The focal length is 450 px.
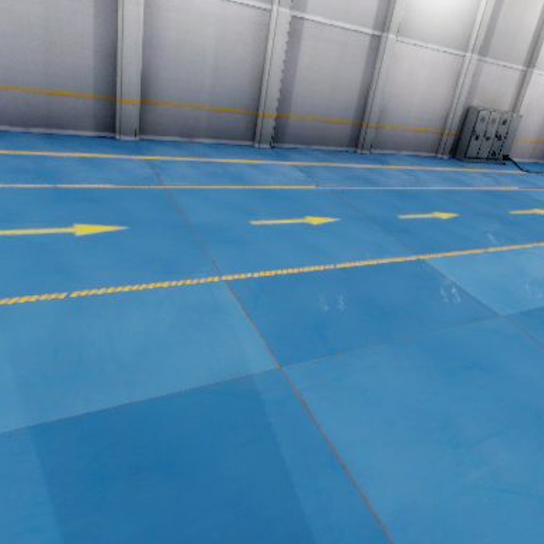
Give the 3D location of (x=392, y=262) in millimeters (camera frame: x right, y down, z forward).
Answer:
(2305, -205, 8328)

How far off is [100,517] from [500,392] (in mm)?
4430

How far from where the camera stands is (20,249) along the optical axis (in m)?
7.05

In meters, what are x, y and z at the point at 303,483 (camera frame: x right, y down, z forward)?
(0.31, 1.83, 4.21)

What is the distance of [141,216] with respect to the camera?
8560 millimetres

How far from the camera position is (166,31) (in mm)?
11812

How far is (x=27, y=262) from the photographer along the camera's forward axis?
267 inches

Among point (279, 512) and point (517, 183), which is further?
point (517, 183)

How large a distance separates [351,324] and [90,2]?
1007cm

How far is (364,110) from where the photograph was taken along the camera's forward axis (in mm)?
15264

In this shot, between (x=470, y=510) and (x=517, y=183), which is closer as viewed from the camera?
(x=470, y=510)

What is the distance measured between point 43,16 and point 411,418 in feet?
38.2

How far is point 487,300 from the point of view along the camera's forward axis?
24.7 ft

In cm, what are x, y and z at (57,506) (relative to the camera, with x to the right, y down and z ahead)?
(-155, 172, 389)

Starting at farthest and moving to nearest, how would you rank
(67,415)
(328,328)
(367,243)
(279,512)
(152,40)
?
(152,40) > (367,243) > (328,328) > (67,415) > (279,512)

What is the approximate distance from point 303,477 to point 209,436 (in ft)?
3.11

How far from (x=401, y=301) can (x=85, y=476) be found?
477 centimetres

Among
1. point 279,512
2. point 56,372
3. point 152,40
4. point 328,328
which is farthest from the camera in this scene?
point 152,40

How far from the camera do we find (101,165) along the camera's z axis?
10.6 m

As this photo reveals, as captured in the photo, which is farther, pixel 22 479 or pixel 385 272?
pixel 385 272

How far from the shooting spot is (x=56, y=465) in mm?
4178

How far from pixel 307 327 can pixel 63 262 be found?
11.7ft

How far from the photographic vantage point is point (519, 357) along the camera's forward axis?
6181mm
